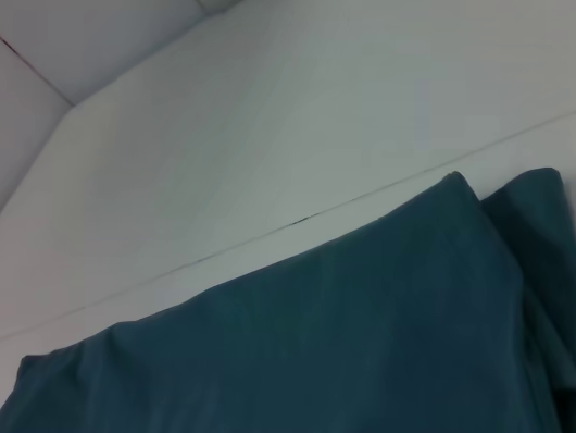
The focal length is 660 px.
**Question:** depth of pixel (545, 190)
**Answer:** 358 mm

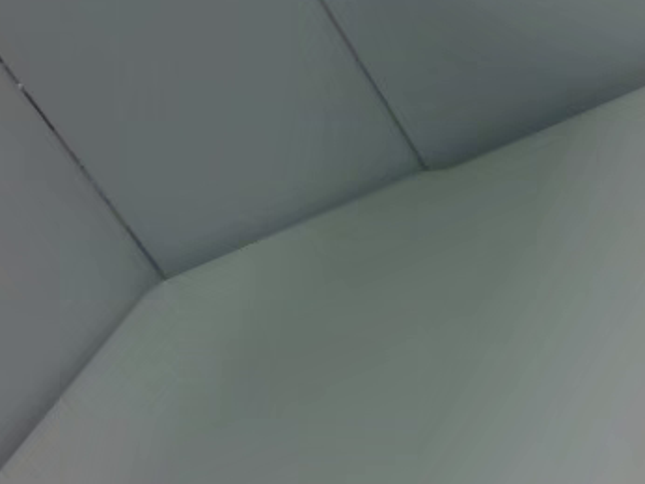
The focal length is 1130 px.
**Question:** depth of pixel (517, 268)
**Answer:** 798 mm

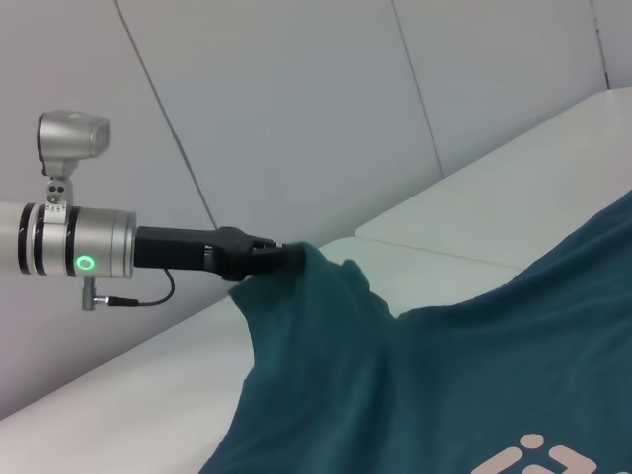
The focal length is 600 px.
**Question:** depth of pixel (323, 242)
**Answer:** 933 mm

